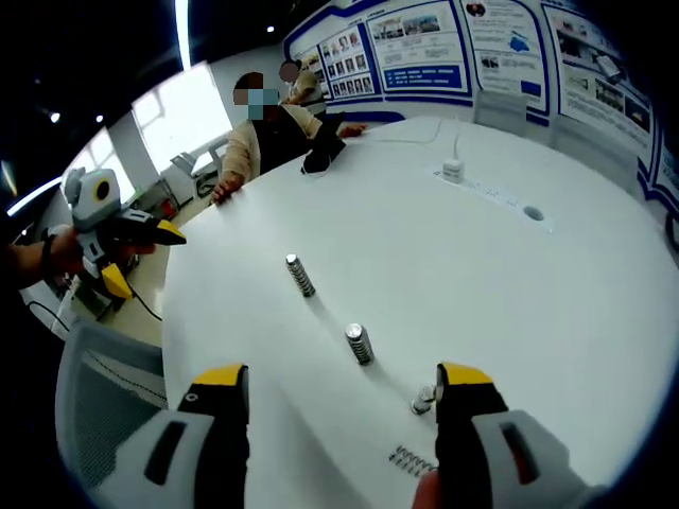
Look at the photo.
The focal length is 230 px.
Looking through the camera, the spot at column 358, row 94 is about 96.9 in away.
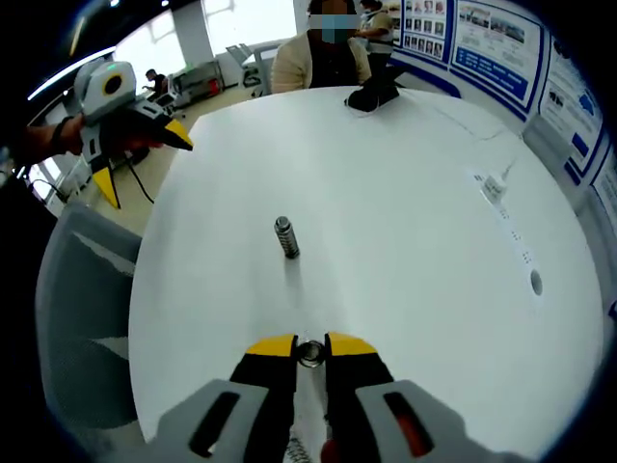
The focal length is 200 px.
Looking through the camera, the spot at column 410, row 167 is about 11.0 in away.
